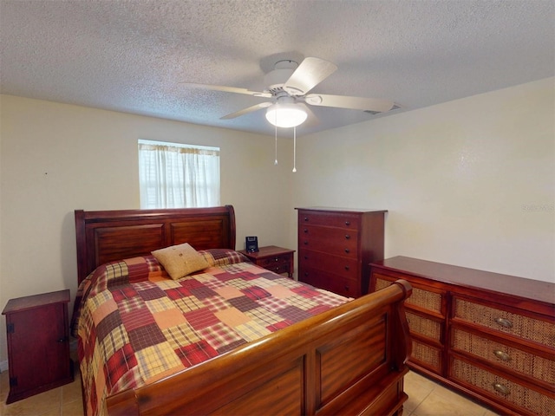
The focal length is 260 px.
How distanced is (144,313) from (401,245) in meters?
2.55

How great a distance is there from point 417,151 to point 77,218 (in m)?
3.43

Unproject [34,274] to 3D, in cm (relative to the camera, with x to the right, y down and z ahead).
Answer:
(-222, 60, 241)

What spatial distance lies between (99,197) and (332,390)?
107 inches

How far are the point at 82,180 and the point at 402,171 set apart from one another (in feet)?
10.9

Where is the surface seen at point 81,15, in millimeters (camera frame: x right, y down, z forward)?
(-916, -904, 1240)

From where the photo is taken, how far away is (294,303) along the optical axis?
1.93 meters

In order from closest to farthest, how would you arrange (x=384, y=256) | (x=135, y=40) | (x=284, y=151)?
1. (x=135, y=40)
2. (x=384, y=256)
3. (x=284, y=151)

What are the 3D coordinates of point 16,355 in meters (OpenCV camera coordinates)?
(-2.00, 1.13, 2.03)

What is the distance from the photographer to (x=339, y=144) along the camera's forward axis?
139 inches

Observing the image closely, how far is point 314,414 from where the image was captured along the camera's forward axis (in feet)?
3.80

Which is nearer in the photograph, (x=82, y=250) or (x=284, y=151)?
(x=82, y=250)

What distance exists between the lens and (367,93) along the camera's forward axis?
2.24m

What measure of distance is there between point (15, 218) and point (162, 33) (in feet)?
7.19

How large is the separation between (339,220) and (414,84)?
1.48m

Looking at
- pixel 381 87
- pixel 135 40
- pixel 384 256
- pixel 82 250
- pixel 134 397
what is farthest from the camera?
pixel 384 256

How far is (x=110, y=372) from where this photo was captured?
126 centimetres

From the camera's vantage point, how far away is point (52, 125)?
2.45 meters

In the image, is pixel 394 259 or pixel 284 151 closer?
pixel 394 259

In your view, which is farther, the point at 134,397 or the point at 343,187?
the point at 343,187

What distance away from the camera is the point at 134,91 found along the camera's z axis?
2.18 m

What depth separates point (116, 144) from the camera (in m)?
2.79

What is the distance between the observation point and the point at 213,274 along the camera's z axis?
2645 millimetres
